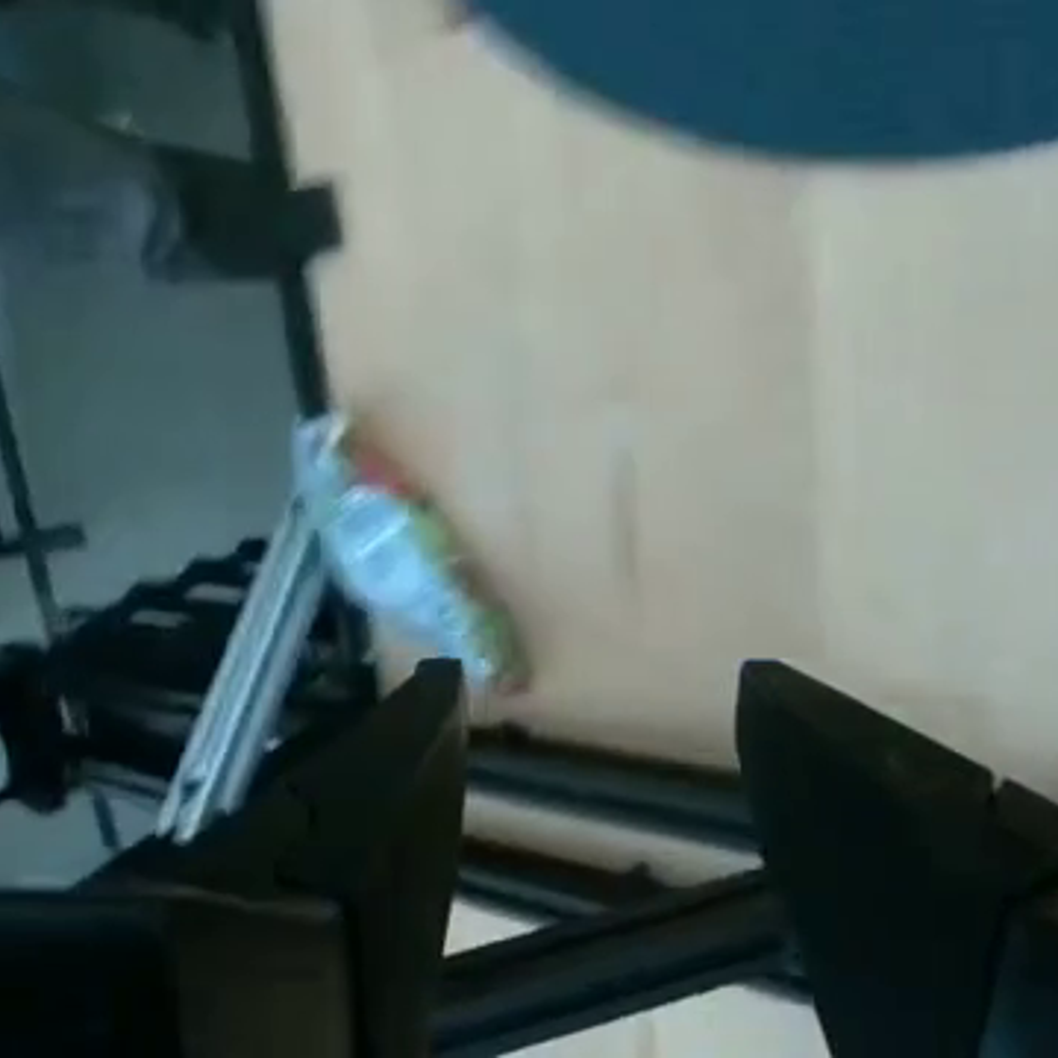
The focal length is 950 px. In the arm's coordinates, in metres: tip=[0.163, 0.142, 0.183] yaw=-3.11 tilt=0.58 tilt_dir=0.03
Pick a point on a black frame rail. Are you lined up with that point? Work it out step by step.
Black frame rail: at (592, 783)
Going straight down, the gripper lands at: (935, 395)
Offset right in the picture ≈ -0.093 m
Offset up in the picture ≈ -0.153 m
Picture right, in the arm's axes = (cos(yaw), sin(yaw)) = (cos(-3.11), sin(-3.11)) = (-1.000, -0.032)
Picture up, in the arm's axes = (-sin(yaw), cos(yaw)) = (0.032, -1.000)
Move = offset right · picture right + offset up · picture up = -0.093 · (-1.000, -0.032) + (-0.153) · (0.032, -1.000) = (0.088, 0.156) m
New position = tip + move = (0.163, 0.142) + (0.088, 0.156) = (0.251, 0.298) m
Distance to move = √(0.088² + 0.156²) = 0.179 m
Lined up (within 0.02 m)? 0.179 ≥ 0.02, so no
